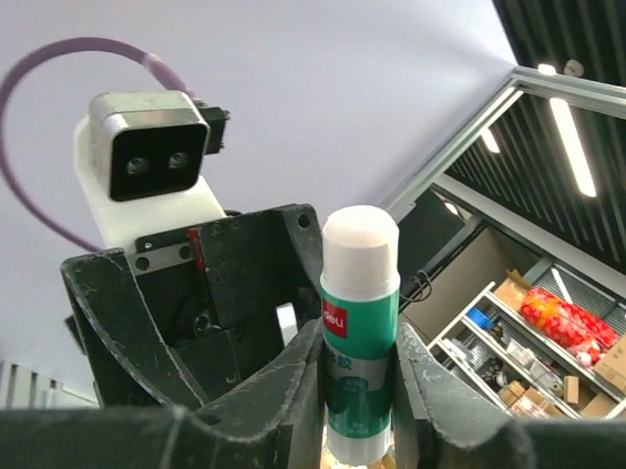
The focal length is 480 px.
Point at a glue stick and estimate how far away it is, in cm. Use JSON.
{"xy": [360, 230], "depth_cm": 10.6}
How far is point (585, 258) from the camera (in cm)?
443.1
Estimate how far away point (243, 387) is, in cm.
9.0
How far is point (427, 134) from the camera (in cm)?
86.0
